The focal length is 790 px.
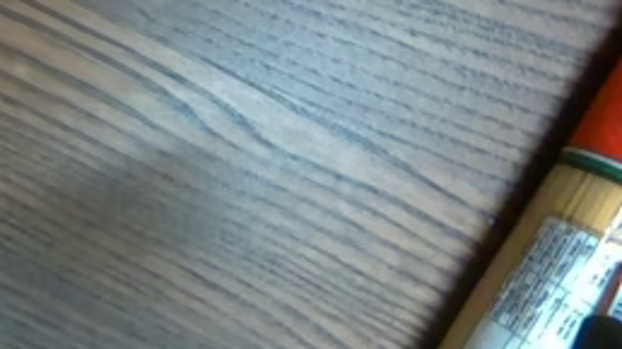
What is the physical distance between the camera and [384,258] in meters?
0.24

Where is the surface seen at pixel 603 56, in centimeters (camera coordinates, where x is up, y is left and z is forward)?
(3.7, -8.6, 25.6)

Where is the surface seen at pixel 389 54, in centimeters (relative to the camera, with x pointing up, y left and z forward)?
(3.6, -2.2, 23.7)

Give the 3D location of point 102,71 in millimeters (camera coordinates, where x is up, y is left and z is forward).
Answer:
(29, 58, 213)

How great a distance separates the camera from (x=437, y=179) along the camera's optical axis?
0.25 meters

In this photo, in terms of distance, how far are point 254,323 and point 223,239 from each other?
0.086 feet

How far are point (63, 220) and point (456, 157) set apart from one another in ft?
0.38

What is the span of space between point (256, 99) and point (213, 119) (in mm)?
14

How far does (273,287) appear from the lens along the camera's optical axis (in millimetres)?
235

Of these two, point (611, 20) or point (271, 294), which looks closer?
point (271, 294)

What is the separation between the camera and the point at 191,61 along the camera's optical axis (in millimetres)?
220

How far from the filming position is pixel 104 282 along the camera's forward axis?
221 millimetres

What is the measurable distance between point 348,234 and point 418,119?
4.0 centimetres

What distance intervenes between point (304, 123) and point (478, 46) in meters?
0.06

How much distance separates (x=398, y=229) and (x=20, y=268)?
0.11 metres

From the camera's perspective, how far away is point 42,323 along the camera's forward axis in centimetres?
21.7

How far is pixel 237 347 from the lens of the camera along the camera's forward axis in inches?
9.21

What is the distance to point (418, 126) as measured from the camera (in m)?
0.24

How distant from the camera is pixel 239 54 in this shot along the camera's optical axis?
0.22 m
